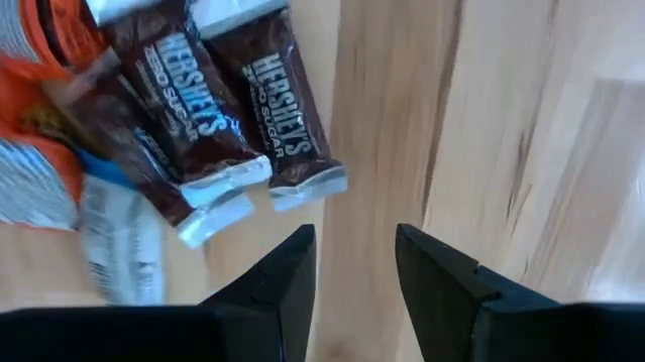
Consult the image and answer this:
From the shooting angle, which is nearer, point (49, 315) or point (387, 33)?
point (49, 315)

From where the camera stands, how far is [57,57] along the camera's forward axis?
0.337ft

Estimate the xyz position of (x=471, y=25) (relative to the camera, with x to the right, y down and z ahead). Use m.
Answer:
(0.053, -0.055, 0.115)

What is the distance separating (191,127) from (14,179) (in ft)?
0.217

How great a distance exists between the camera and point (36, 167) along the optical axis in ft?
0.379

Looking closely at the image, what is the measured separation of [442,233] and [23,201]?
165mm

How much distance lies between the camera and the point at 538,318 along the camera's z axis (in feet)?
0.143

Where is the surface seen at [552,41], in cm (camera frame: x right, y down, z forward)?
(8.4, -5.1, 11.7)

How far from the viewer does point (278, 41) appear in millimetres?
110

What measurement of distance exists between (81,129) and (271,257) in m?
0.095

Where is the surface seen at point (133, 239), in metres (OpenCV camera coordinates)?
(-0.070, 0.022, 0.123)

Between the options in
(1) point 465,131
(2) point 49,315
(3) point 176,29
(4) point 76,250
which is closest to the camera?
(2) point 49,315

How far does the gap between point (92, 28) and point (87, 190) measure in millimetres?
57

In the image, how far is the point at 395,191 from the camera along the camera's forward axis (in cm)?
13.8

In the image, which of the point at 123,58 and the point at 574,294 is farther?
the point at 574,294

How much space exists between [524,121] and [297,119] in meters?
0.089

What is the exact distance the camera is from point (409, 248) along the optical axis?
0.296 ft

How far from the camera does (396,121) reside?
0.128 meters

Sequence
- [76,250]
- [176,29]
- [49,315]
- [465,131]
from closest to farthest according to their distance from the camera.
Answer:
[49,315] → [176,29] → [465,131] → [76,250]

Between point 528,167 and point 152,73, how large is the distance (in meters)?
0.146

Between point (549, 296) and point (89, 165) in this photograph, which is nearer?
point (89, 165)

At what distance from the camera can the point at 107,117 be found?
0.356ft

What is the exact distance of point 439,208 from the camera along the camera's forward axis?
0.141 meters
